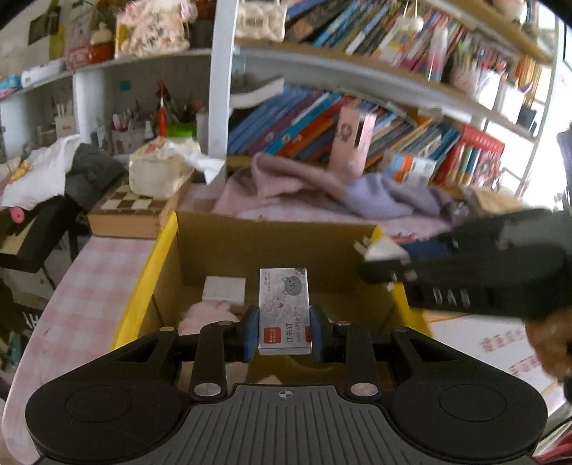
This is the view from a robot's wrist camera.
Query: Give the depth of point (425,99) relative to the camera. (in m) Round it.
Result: It's roughly 0.68 m from the lens.
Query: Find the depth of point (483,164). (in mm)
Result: Around 607 mm.
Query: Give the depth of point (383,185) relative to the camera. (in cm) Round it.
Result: Depth: 55 cm.
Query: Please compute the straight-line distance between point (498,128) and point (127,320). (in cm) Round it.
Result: I'd say 121 cm.
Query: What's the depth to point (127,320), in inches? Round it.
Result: Somewhere near 6 in.
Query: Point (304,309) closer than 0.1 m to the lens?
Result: No
